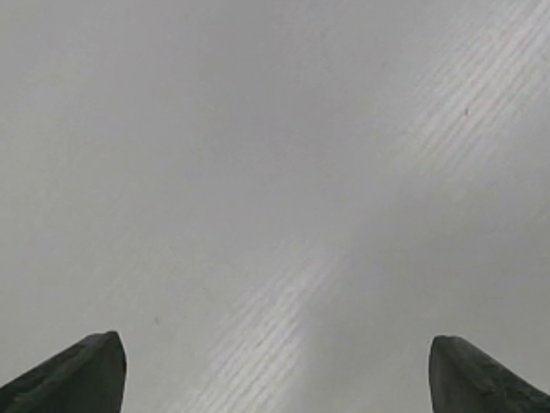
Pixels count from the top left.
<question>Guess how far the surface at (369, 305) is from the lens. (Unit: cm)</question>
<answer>roughly 32.0 cm</answer>
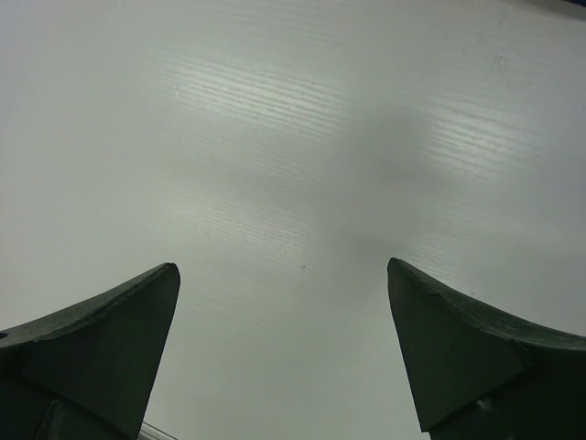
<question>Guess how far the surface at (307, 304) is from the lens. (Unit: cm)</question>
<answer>roughly 29.8 cm</answer>
